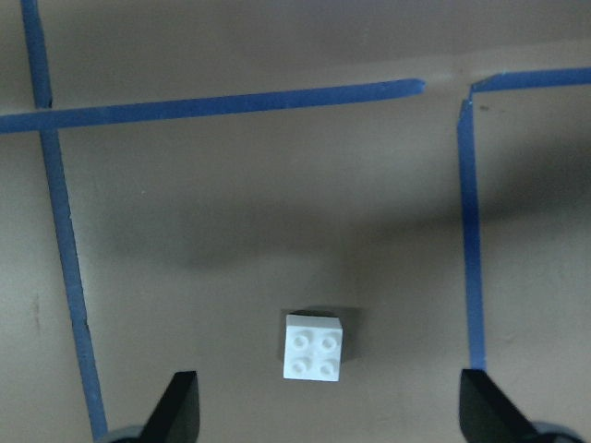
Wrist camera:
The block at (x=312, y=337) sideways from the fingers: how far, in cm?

0.4 to the left

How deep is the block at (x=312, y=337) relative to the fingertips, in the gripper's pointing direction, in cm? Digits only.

7.8

